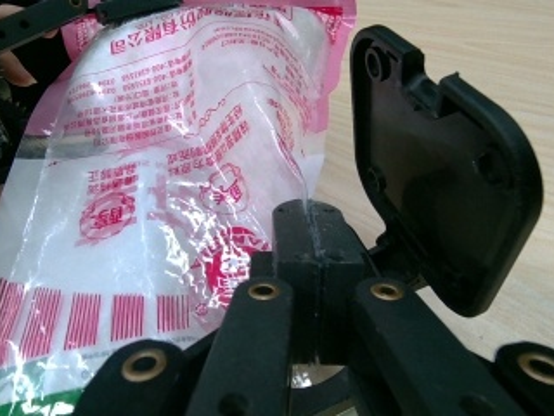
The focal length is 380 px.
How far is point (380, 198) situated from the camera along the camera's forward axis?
0.486ft

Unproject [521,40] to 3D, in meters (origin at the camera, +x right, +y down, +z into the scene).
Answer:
(0.208, -0.142, 0.320)

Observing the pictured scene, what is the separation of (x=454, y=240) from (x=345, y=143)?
21.2 cm

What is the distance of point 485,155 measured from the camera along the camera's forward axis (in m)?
0.079

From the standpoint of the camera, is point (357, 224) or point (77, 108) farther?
point (357, 224)

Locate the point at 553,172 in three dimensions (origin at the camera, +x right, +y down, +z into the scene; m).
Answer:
(0.175, -0.022, 0.240)

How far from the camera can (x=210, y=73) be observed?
0.512ft

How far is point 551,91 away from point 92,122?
0.310 metres

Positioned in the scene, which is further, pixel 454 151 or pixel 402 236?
pixel 402 236

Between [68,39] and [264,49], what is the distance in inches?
3.64

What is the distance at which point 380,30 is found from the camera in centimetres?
9.9

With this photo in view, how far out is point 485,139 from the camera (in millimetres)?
77

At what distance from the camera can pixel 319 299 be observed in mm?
81

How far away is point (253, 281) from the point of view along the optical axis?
7.5 centimetres

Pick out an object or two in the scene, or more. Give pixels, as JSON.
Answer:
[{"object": "bag", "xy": [167, 182]}]

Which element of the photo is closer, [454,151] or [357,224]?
[454,151]

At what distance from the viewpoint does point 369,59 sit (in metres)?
0.111

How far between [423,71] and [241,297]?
6.9cm
